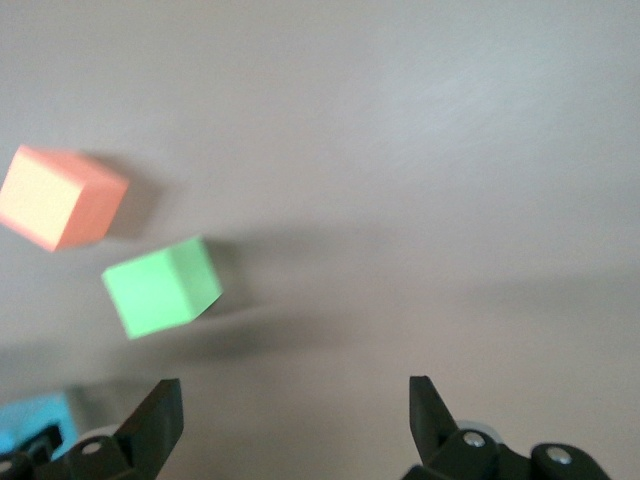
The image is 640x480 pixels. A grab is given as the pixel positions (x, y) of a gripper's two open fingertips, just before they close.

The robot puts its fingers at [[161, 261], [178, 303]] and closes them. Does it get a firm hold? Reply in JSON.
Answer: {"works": false, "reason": "too_narrow"}

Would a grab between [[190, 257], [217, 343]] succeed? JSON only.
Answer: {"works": false, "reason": "finger_hits_object"}

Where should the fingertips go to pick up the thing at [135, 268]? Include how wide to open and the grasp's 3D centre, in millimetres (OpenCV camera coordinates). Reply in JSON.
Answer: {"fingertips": [[152, 239], [186, 324]], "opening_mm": 80, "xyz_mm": [-131, 36, 333]}

